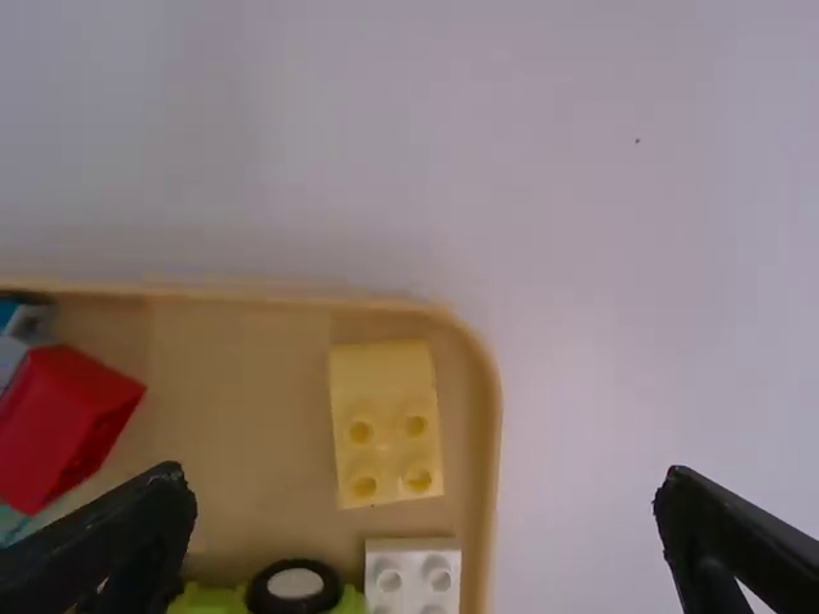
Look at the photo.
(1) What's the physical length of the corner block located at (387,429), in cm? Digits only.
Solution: 4.9
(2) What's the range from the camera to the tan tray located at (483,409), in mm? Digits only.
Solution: 172
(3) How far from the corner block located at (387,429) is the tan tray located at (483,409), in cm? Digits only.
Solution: 3.7
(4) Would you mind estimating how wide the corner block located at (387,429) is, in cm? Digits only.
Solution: 3.2
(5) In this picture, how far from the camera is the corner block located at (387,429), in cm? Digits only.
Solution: 15.3
